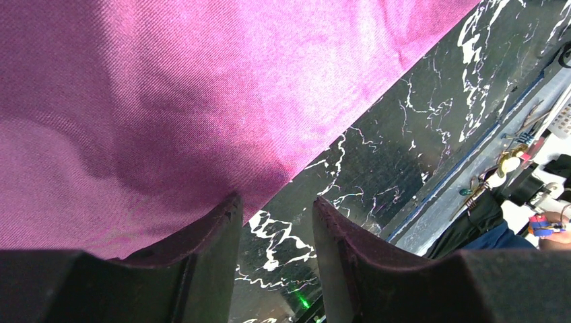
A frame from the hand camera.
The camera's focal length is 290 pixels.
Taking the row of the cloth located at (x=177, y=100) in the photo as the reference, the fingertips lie below it.
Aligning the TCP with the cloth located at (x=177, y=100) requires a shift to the left.
